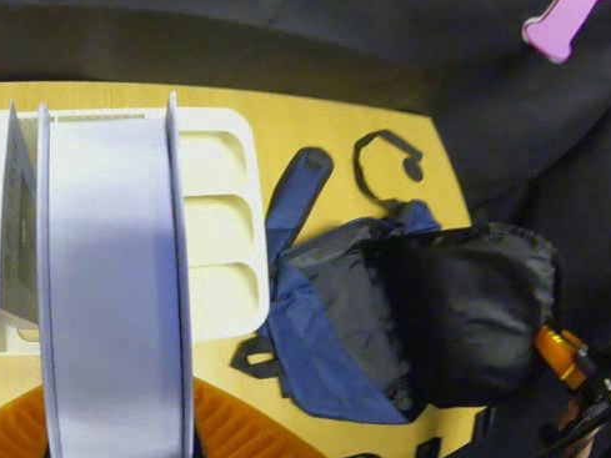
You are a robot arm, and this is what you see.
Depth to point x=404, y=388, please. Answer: Approx. 58.1 cm.
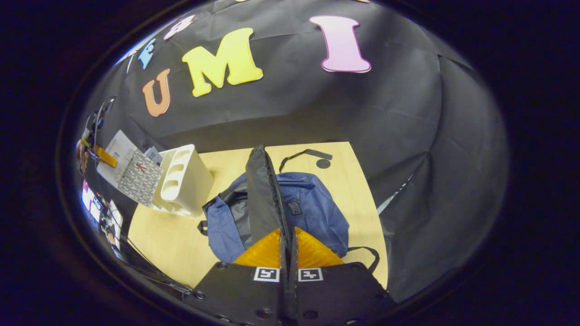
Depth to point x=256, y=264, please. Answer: Approx. 7.4 cm.
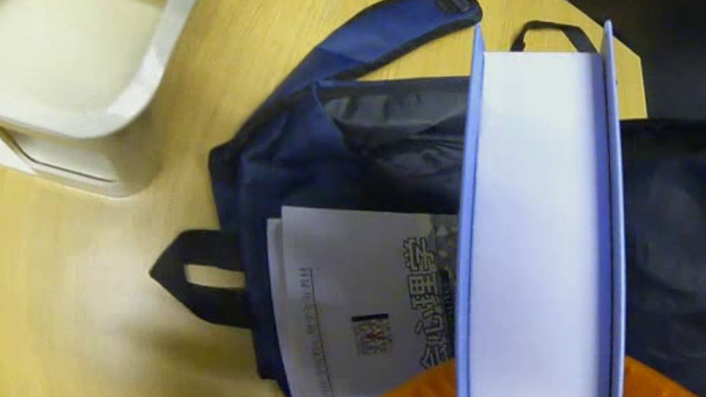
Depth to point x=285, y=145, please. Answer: Approx. 28.5 cm.
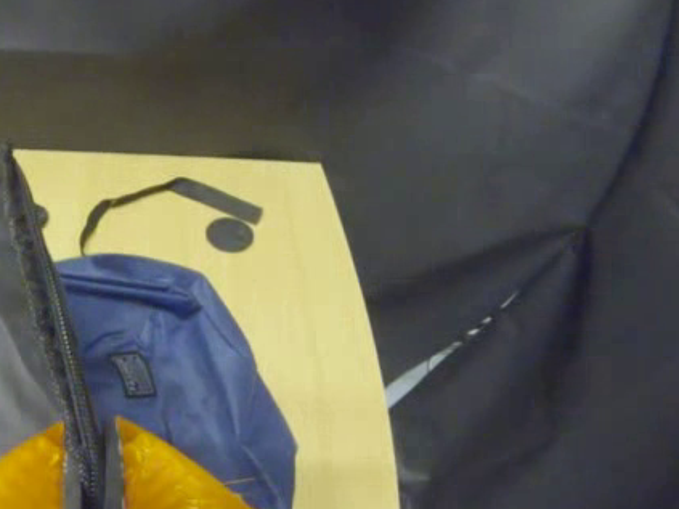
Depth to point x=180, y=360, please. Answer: Approx. 42.0 cm.
